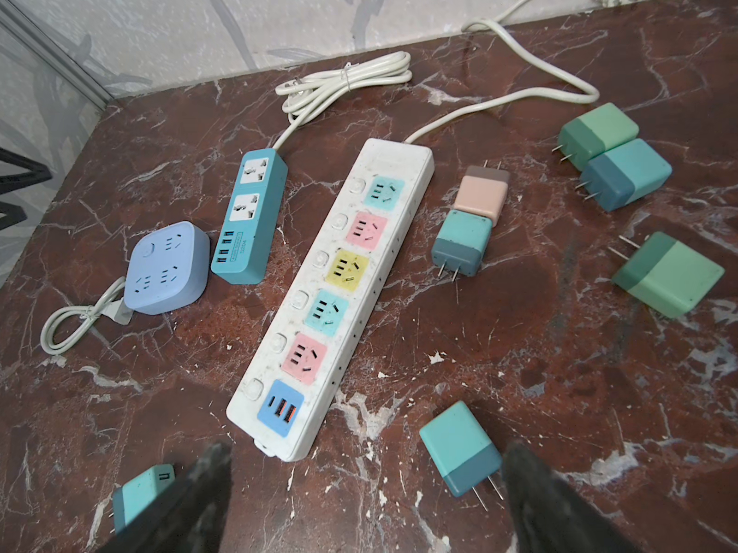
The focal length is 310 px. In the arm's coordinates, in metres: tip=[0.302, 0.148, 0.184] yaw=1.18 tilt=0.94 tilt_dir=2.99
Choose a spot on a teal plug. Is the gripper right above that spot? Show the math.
Teal plug: pixel (465, 455)
Spot straight below the gripper: (425, 442)
Gap right in the picture ≈ 0.027 m
Gap up in the picture ≈ -0.008 m
Picture right, in the arm's axes = (cos(yaw), sin(yaw)) = (cos(1.18), sin(1.18)) = (0.381, 0.925)
Picture up, in the arm's axes = (-sin(yaw), cos(yaw)) = (-0.925, 0.381)
Move = gap right × picture right + gap up × picture up = 0.027 × (0.381, 0.925) + (-0.008) × (-0.925, 0.381) = (0.018, 0.022) m
New position = tip + move = (0.302, 0.148) + (0.018, 0.022) = (0.320, 0.170) m
Length of the move = √(0.018² + 0.022²) = 0.028 m
Lined up (within 0.02 m)? 0.028 ≥ 0.02, so no
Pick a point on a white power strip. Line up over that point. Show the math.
White power strip: pixel (284, 394)
Spot straight below the gripper: (425, 442)
Gap right in the picture ≈ -0.116 m
Gap up in the picture ≈ 0.035 m
Picture right, in the arm's axes = (cos(yaw), sin(yaw)) = (cos(1.18), sin(1.18)) = (0.381, 0.925)
Picture up, in the arm's axes = (-sin(yaw), cos(yaw)) = (-0.925, 0.381)
Move = gap right × picture right + gap up × picture up = -0.116 × (0.381, 0.925) + 0.035 × (-0.925, 0.381) = (-0.077, -0.094) m
New position = tip + move = (0.302, 0.148) + (-0.077, -0.094) = (0.225, 0.054) m
Length of the move = √((-0.077)² + (-0.094)²) = 0.122 m
Already lined up (within 0.02 m)? 0.122 ≥ 0.02, so no
